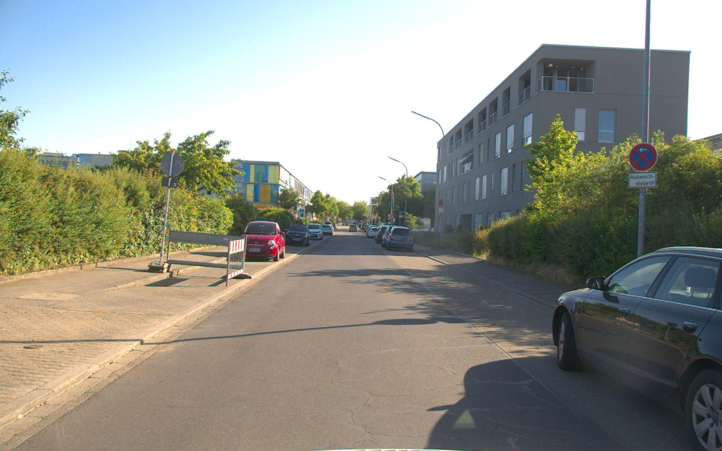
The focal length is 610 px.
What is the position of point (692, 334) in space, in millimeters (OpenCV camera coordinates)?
(2499, 787, 4613)

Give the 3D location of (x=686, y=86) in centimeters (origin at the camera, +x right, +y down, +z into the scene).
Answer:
(2543, -1037, 4768)

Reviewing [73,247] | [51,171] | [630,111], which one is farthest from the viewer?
[630,111]

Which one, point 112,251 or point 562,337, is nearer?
point 562,337

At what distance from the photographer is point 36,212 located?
12.5 m

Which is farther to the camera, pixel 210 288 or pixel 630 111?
pixel 630 111

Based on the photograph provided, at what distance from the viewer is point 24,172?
12.0 metres

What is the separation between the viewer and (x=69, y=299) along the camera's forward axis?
9.99 meters

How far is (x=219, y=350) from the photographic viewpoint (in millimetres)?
7490

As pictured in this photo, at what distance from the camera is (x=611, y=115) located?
50856mm

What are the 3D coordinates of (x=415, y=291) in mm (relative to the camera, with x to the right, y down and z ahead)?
(1303, 1498, 14549)

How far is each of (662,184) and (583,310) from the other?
9.48m

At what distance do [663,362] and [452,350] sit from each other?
10.0ft

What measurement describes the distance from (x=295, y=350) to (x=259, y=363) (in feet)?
2.58

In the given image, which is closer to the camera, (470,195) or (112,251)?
(112,251)

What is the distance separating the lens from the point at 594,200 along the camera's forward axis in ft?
62.2

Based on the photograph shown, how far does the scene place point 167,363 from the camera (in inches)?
265

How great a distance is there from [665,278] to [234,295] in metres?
9.30

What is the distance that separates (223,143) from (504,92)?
37.5 m

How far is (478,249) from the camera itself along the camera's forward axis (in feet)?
114

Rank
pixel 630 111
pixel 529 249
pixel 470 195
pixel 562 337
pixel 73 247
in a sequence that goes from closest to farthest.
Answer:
1. pixel 562 337
2. pixel 73 247
3. pixel 529 249
4. pixel 630 111
5. pixel 470 195

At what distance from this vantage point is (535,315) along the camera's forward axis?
11613 millimetres

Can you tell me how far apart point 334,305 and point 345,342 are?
146 inches
